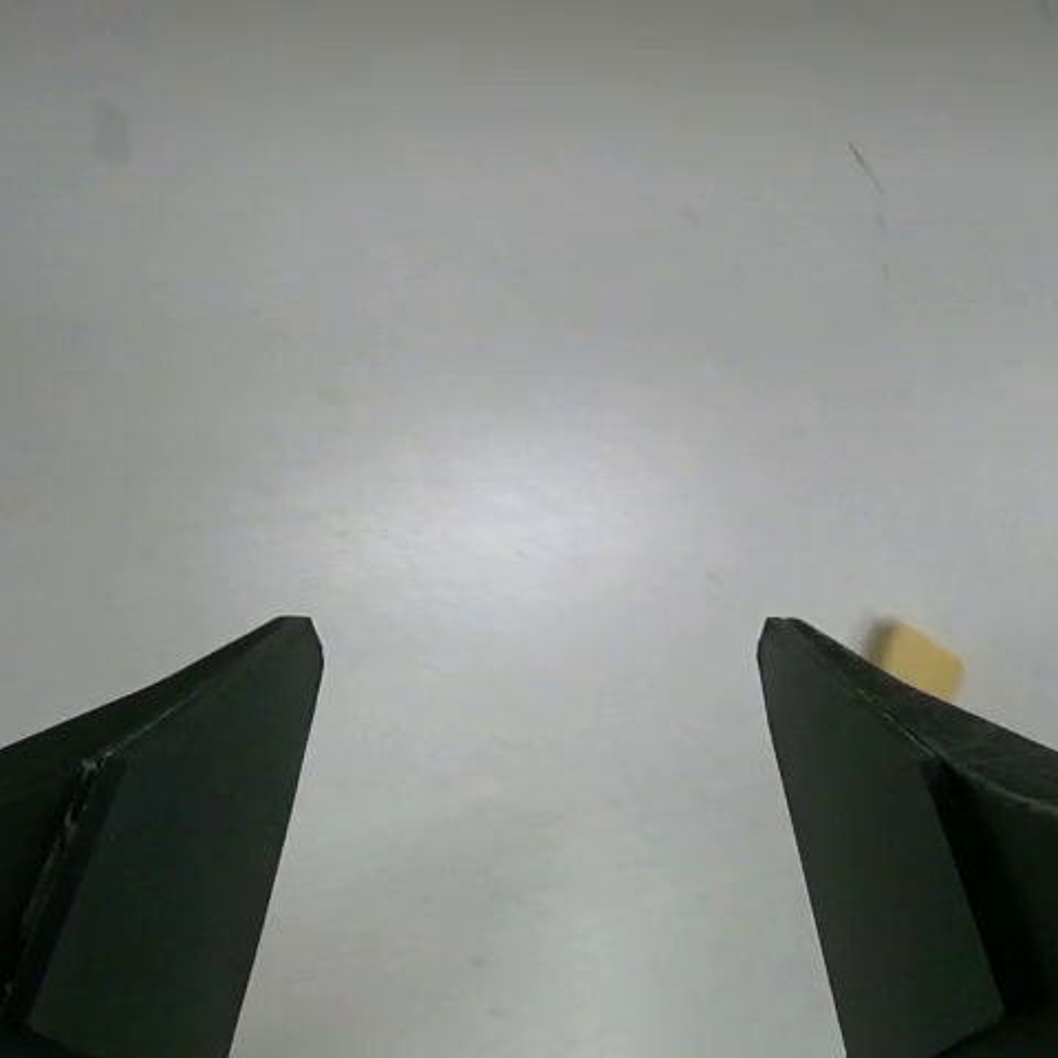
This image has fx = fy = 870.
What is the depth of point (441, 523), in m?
0.279
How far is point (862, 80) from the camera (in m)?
0.390
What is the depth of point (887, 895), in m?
0.092
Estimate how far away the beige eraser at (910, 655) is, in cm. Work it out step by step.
Real size ≈ 3.5 cm
Opposite edges: (873, 634), (959, 683)
Size in the image = sqrt((959 - 873)^2 + (683 - 634)^2) = 99 px
Depth = focal length * real size / size in the image = 870 * 3.5 / 99 = 30.8 cm
